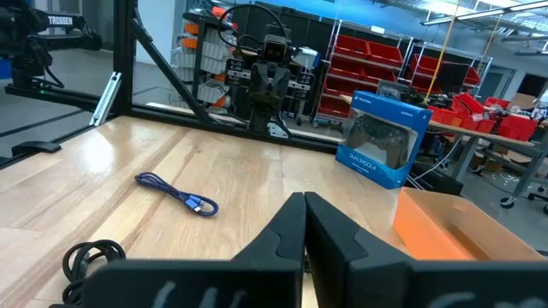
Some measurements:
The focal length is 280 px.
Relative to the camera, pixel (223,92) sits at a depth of 279.0 cm.
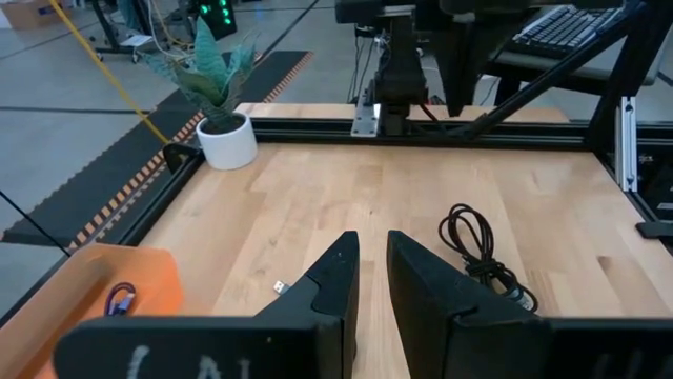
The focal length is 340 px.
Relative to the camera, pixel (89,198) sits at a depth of 207.5 cm.
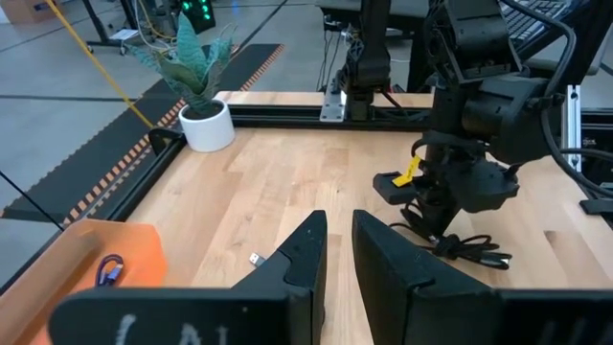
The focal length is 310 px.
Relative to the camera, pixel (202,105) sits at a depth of 61.6 cm.
